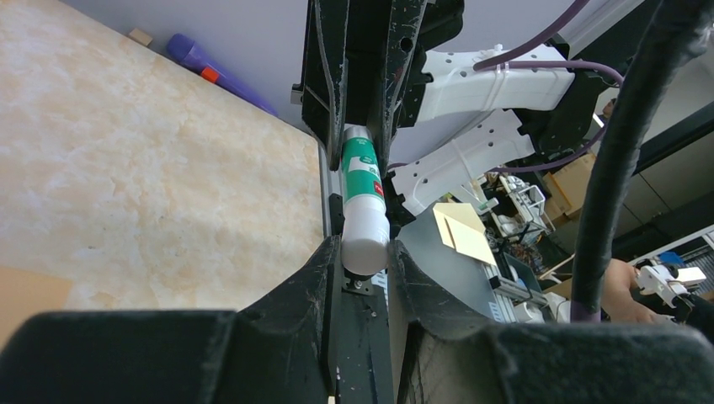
distance from camera to the point at (222, 45): 68 centimetres.
depth separation the point at (231, 38) to the point at (548, 199): 356 centimetres.
closer to camera (the point at (686, 165) vs the point at (380, 240)): The point at (380, 240).
the point at (543, 109) → the point at (434, 263) length: 45 centimetres.
camera depth of the point at (543, 109): 43 centimetres.
